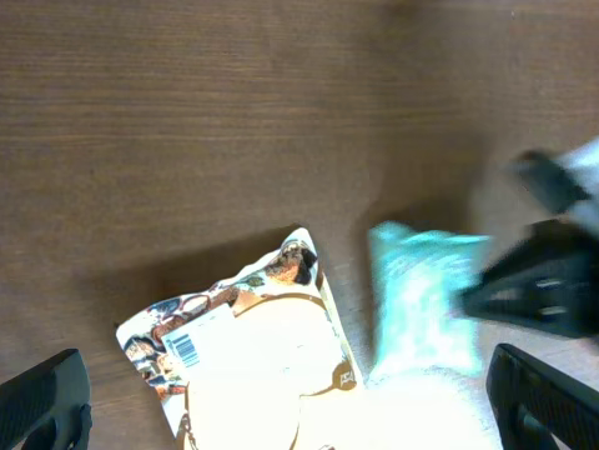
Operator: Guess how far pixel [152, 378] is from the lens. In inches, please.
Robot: Maybe 10.5 in.
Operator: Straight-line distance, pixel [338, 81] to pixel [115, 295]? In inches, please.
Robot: Best guess: 9.2 in.
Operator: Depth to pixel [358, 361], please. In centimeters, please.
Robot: 35.0 cm from the camera.
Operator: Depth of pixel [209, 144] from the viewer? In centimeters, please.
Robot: It's 29.5 cm away.
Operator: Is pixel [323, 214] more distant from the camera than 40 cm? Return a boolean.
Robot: False
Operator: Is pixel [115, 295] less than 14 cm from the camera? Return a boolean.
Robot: False
